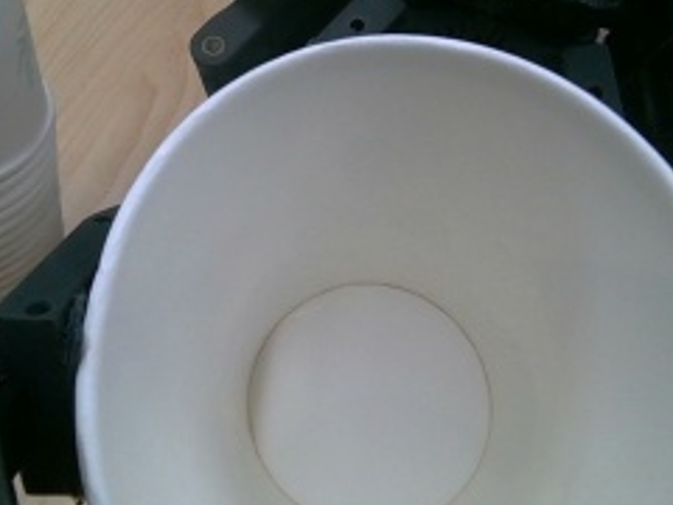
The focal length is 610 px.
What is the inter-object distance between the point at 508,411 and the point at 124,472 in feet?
0.196

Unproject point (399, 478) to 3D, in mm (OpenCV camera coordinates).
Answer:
(10, 38, 103)

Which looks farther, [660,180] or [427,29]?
[427,29]

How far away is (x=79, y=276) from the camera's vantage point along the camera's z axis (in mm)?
70

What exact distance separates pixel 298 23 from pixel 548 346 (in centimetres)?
8.7

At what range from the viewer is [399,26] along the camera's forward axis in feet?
0.433

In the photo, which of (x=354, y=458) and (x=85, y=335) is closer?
(x=85, y=335)

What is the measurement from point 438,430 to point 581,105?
5.8 centimetres

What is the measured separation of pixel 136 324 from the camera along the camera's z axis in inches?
2.82

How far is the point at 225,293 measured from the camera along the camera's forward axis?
0.290ft

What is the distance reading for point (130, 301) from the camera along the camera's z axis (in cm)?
7.0

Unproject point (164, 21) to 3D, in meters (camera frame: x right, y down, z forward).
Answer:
(-0.114, -0.153, 0.390)

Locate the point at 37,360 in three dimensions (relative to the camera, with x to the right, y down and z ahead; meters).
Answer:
(-0.032, 0.012, 0.064)

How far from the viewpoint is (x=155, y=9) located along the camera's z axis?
39.5cm

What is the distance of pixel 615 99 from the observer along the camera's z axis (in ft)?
0.419

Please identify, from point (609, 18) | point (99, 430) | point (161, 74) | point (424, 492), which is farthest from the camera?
point (161, 74)

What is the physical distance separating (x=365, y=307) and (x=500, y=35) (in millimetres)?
71

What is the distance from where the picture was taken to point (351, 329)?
0.106 metres

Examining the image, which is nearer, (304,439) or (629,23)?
(304,439)

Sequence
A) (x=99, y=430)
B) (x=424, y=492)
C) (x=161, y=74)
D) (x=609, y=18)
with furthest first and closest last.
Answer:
(x=161, y=74), (x=609, y=18), (x=424, y=492), (x=99, y=430)

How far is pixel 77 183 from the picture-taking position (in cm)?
29.0

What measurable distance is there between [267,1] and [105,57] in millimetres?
266

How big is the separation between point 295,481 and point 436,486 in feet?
0.077
